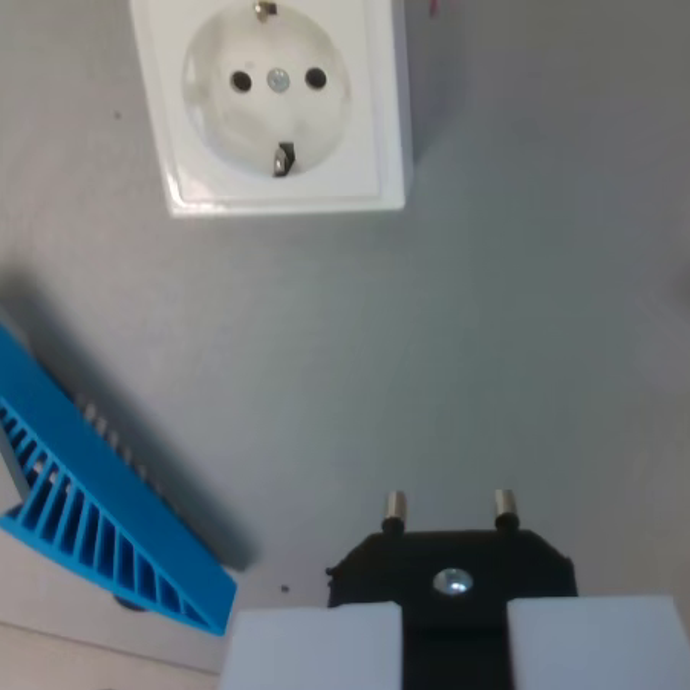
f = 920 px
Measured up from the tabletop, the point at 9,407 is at 3.3 centimetres.
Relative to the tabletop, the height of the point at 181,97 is 5.1 centimetres.
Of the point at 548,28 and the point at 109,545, the point at 109,545 is higher.
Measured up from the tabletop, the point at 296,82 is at 3.4 centimetres.
